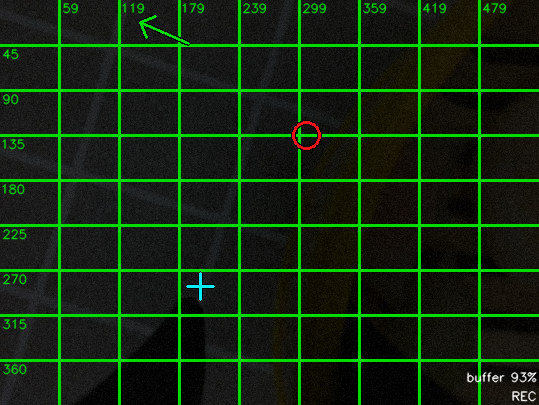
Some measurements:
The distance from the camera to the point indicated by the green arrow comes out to 147 mm.
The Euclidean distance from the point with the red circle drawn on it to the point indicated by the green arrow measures 58 mm.
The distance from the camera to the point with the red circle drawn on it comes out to 149 mm.
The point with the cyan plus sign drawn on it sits 147 mm from the camera.
